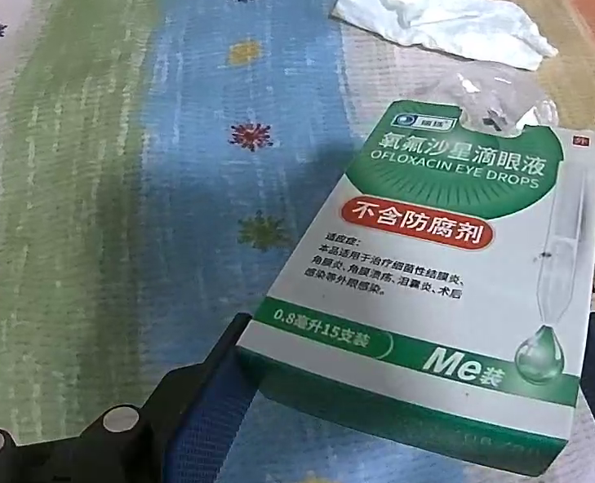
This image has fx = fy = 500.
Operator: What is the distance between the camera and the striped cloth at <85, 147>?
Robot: The depth is 24.4 cm.
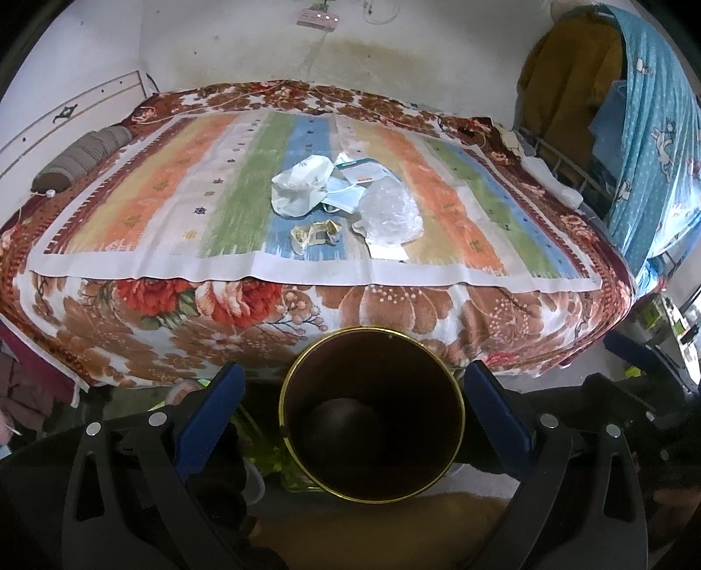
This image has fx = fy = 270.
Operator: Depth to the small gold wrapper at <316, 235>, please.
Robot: 38.9 cm.
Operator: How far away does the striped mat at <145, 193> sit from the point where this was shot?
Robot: Looks like 40.3 cm.
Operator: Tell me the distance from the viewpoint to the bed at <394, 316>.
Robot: I'd say 37.5 cm.
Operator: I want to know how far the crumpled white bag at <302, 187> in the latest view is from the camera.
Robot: Estimated at 40.8 cm.
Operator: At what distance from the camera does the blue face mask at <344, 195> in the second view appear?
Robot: 43.5 cm.
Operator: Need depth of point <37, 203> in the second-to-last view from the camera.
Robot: It's roughly 22.8 cm from the lens.
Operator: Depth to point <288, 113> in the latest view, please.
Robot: Maybe 85.1 cm.
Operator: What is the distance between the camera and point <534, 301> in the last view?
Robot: About 43.5 cm.
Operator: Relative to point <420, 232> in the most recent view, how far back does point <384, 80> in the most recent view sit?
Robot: Estimated 62.8 cm.
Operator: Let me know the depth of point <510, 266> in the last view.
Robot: The depth is 47.5 cm.
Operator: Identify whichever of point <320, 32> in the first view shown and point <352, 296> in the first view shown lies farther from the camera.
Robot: I think point <320, 32> in the first view shown.
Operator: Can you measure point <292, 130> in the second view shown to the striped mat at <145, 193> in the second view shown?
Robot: The distance is about 50.2 cm.
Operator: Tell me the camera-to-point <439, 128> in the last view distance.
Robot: 106.5 cm or so.
